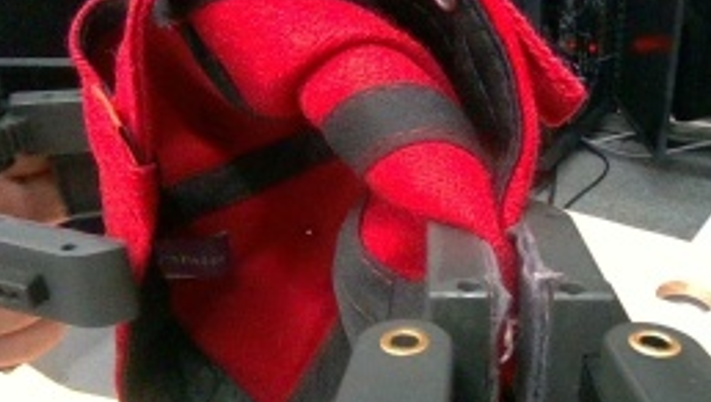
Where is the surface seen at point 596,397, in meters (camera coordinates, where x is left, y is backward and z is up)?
(-0.030, -0.070, -0.024)

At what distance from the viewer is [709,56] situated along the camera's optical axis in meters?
1.912

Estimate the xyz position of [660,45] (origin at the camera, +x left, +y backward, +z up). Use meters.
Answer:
(-0.881, -1.648, 0.453)

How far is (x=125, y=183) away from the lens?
0.128m

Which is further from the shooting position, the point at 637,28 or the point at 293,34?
the point at 637,28

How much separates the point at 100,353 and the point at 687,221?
62.42 inches

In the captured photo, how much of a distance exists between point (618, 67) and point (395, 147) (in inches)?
87.50

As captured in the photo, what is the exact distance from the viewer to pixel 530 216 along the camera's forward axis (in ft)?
0.334

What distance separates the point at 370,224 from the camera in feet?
0.396

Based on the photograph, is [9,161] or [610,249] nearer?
[9,161]

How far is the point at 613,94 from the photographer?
7.070 feet

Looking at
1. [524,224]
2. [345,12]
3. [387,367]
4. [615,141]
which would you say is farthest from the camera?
[615,141]

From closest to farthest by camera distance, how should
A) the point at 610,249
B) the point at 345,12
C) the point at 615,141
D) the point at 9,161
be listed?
the point at 345,12 < the point at 9,161 < the point at 610,249 < the point at 615,141

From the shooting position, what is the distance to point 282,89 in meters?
0.126

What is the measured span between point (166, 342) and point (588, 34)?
2.153 m

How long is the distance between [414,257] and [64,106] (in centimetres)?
15.7

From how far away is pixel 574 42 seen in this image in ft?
6.651

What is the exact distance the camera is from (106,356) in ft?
1.669

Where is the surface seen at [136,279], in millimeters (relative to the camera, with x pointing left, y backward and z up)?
(50, -146, -18)

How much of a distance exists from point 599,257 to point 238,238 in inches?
18.59

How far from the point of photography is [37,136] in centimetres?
21.7

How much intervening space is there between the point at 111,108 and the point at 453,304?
0.272 feet

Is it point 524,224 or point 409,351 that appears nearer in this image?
point 409,351
